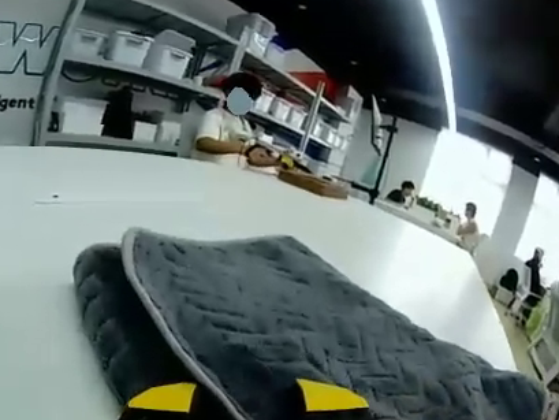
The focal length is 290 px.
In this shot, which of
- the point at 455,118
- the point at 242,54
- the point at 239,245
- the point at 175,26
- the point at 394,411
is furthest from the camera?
the point at 455,118

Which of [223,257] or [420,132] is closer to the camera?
[223,257]

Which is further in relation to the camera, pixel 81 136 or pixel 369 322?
pixel 81 136

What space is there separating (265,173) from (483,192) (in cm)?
491.7

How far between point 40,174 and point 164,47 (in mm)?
1921

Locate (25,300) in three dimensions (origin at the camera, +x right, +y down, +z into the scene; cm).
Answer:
(-15.4, 4.9, 11.9)

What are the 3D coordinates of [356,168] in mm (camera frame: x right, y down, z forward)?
(1413, -777, 5191)

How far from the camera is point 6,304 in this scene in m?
0.107

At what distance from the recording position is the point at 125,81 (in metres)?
2.169

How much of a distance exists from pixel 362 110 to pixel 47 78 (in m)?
5.074

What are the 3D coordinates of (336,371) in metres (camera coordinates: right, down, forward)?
(0.033, 0.085, 0.136)

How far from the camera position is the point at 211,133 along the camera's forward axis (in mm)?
1625

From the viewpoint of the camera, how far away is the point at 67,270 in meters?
0.168

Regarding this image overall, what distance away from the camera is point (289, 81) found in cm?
328.1

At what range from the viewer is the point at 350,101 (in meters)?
4.597

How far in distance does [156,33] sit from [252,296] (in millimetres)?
2794

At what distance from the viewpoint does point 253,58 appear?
2.645 meters

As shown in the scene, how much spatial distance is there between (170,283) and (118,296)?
35 millimetres

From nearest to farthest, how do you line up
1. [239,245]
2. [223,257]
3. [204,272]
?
[204,272] → [223,257] → [239,245]

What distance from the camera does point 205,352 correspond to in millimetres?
116

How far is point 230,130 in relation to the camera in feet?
5.643

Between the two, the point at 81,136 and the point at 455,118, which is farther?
the point at 455,118

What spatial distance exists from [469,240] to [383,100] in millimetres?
2959
